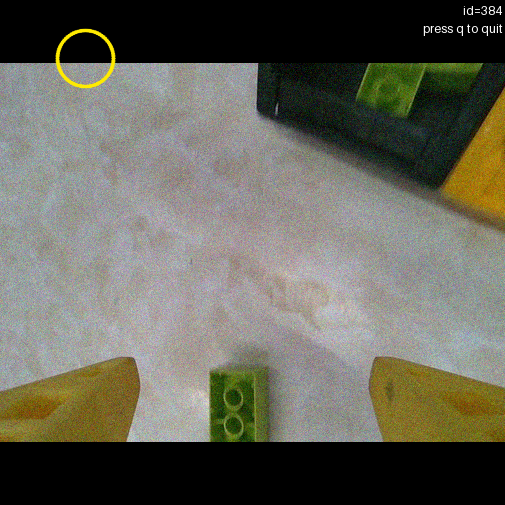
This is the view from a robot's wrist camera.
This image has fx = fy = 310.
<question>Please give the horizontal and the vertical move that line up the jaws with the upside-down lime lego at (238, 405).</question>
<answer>0.9 cm to the left; 8.9 cm down</answer>
